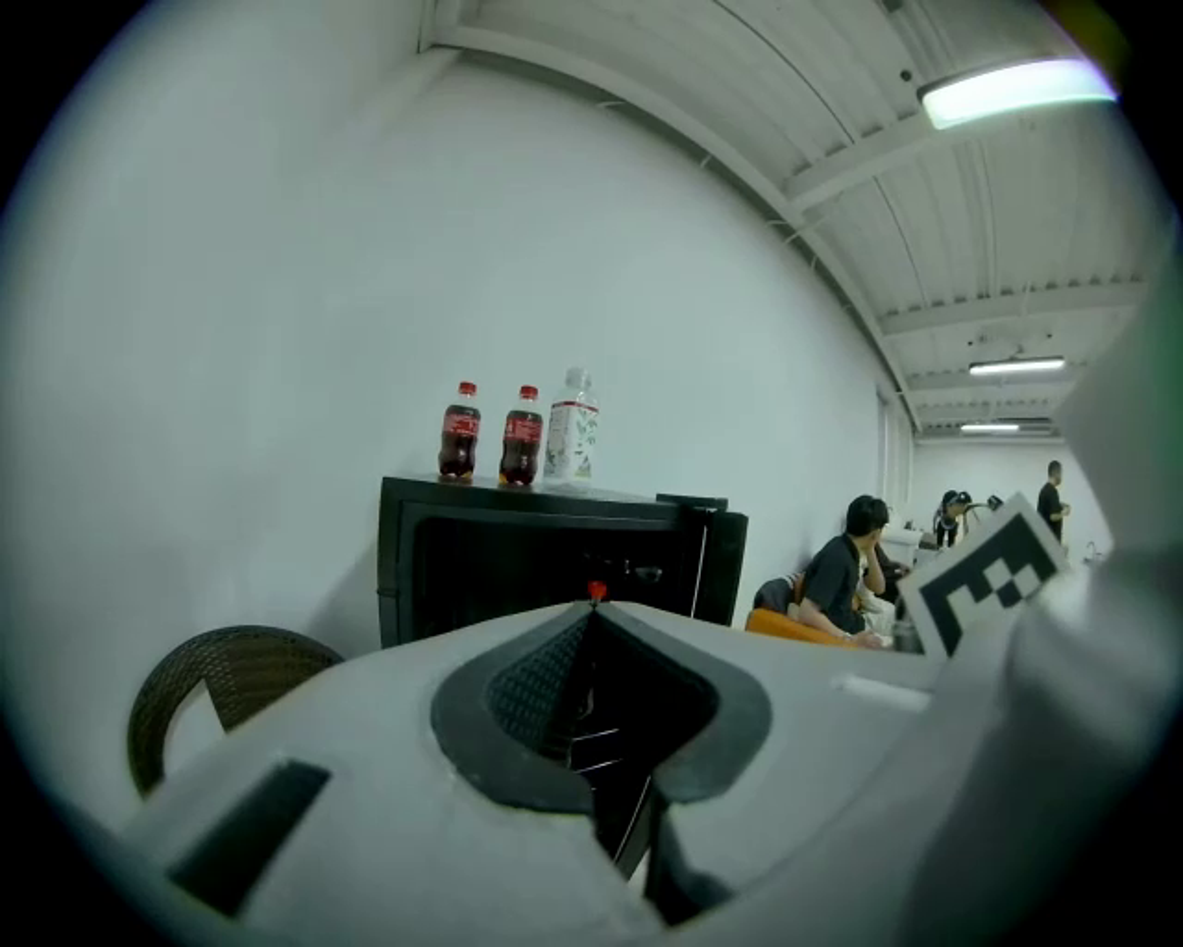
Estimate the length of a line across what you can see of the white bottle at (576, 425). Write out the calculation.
Physical span ≈ 7.2 cm
Endpoints: (549, 422), (598, 428)
Span in the image = sqrt((598 - 549)^2 + (428 - 422)^2) = 49 px
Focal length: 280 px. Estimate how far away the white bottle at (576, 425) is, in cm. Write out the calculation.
Distance = focal length * physical span / span in the image = 280 * 7.2 / 49 = 41.1 cm
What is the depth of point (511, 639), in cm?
7.8
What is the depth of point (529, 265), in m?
0.660
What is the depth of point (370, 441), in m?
0.523
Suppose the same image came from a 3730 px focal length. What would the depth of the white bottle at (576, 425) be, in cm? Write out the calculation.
Distance = focal length * physical span / span in the image = 3730 * 7.2 / 49 = 548.1 cm
